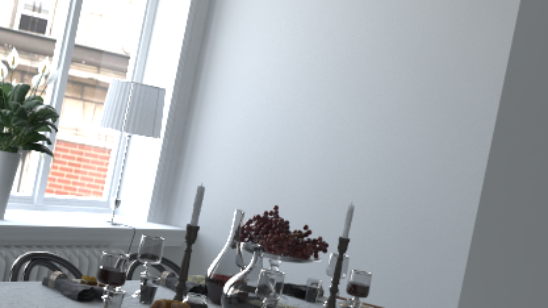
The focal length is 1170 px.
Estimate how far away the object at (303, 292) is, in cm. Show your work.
Edge pixels: (282, 290), (323, 295)
Actual span ≈ 17.3 cm
Span in pixels = √((323 - 282)² + (295 - 290)²) = 41 px
Depth = focal length × actual span / span in pixels = 1170 × 17.3 / 41 = 493.7 cm
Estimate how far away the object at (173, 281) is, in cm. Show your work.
Edge pixels: (153, 282), (206, 288)
Actual span ≈ 20.1 cm
Span in pixels = √((206 - 153)² + (288 - 282)²) = 53 px
Depth = focal length × actual span / span in pixels = 1170 × 20.1 / 53 = 443.7 cm
